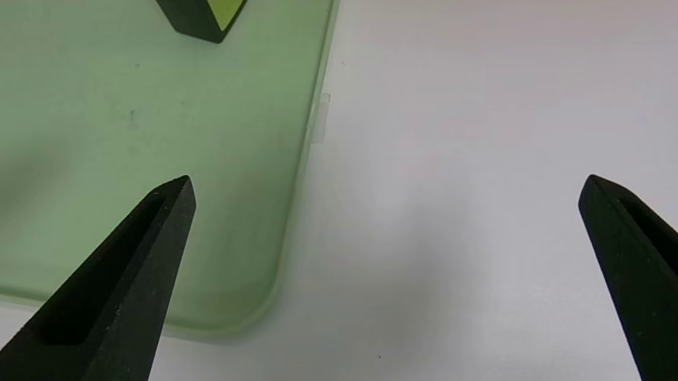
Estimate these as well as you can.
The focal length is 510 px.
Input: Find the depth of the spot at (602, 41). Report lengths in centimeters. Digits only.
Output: 29.9
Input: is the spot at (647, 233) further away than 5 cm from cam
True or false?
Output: True
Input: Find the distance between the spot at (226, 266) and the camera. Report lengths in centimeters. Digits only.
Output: 25.9
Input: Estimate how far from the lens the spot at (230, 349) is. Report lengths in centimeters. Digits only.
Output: 24.2
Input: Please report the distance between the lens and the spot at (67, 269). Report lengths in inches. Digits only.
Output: 10.4
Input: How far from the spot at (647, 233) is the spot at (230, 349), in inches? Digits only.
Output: 7.7
